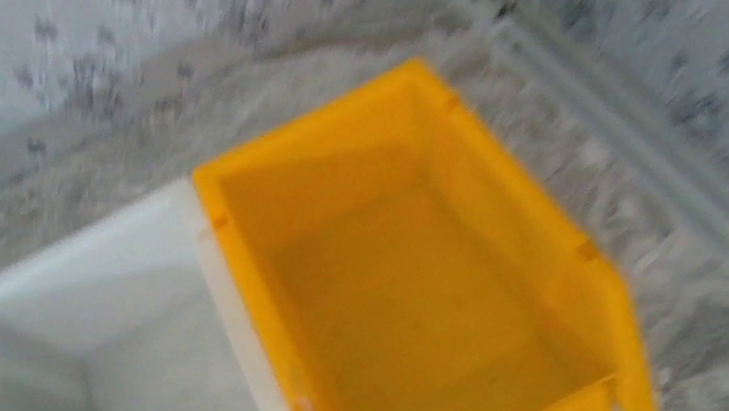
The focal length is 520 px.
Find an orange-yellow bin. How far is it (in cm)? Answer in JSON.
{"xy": [449, 332], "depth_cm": 25.8}
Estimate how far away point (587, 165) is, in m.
0.288
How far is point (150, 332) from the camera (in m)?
0.291
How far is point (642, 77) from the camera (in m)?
0.339
